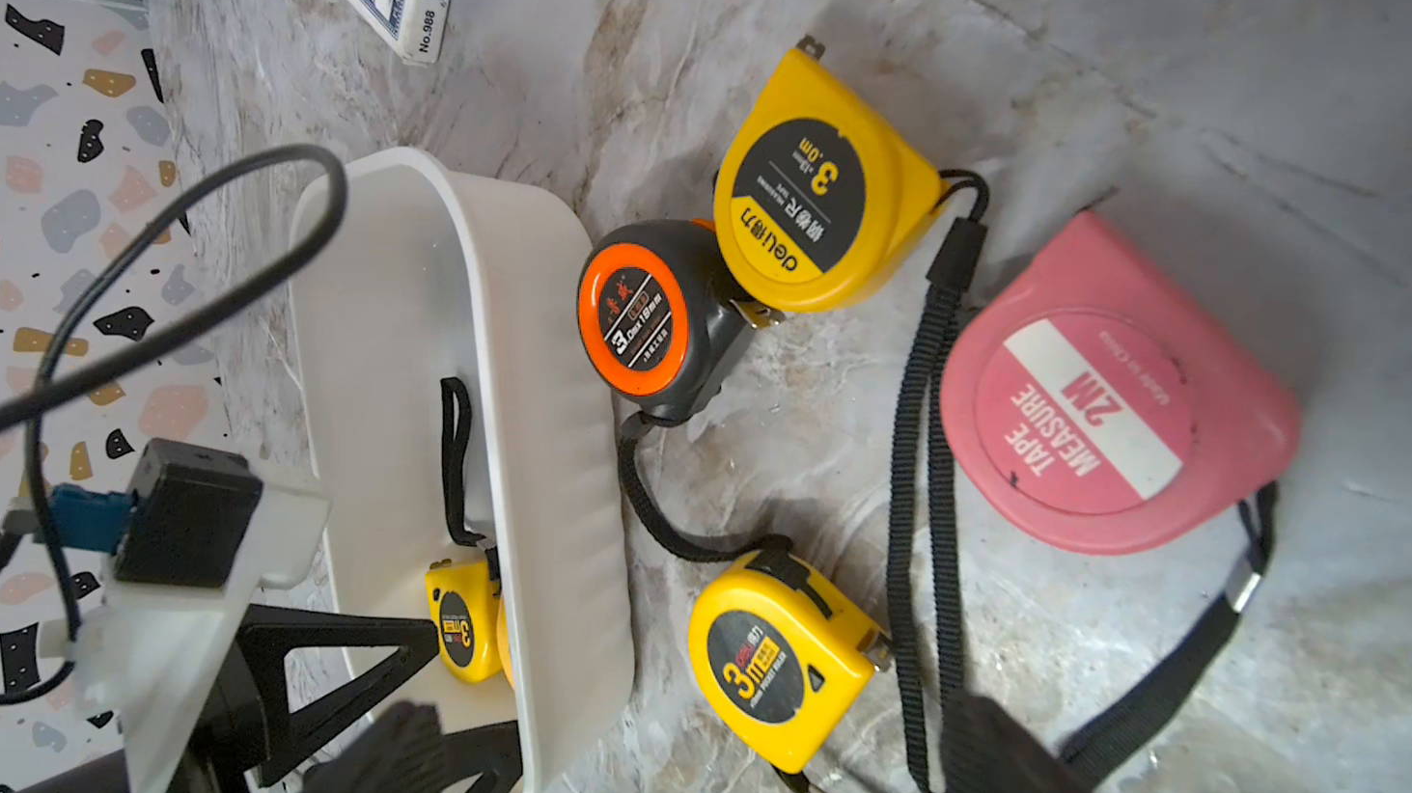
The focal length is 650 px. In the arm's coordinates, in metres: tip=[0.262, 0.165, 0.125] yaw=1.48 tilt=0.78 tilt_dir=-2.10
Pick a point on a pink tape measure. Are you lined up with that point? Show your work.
Pink tape measure: pixel (1117, 420)
Where the gripper would land if it went straight down: (972, 510)
Gap right in the picture ~ 0.034 m
Gap up in the picture ~ 0.033 m
Picture right, in the arm's axes = (cos(yaw), sin(yaw)) = (cos(1.48), sin(1.48)) = (0.091, 0.996)
Picture up, in the arm's axes = (-sin(yaw), cos(yaw)) = (-0.996, 0.091)
Move = gap right * picture right + gap up * picture up = 0.034 * (0.091, 0.996) + 0.033 * (-0.996, 0.091) = (-0.030, 0.037) m
Target = tip + move = (0.262, 0.165) + (-0.030, 0.037) = (0.232, 0.202) m
Length of the move = sqrt((-0.030)**2 + 0.037**2) = 0.048 m
Lined up (within 0.02 m)? 0.048 >= 0.02, so no
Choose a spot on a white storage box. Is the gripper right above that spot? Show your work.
White storage box: pixel (434, 290)
Where the gripper would land if it went straight down: (972, 510)
Gap right in the picture ~ -0.273 m
Gap up in the picture ~ 0.043 m
Picture right, in the arm's axes = (cos(yaw), sin(yaw)) = (cos(1.48), sin(1.48)) = (0.091, 0.996)
Picture up, in the arm's axes = (-sin(yaw), cos(yaw)) = (-0.996, 0.091)
Move = gap right * picture right + gap up * picture up = -0.273 * (0.091, 0.996) + 0.043 * (-0.996, 0.091) = (-0.068, -0.268) m
Target = tip + move = (0.262, 0.165) + (-0.068, -0.268) = (0.194, -0.103) m
Length of the move = sqrt((-0.068)**2 + (-0.268)**2) = 0.276 m
Lined up (within 0.02 m)? 0.276 >= 0.02, so no
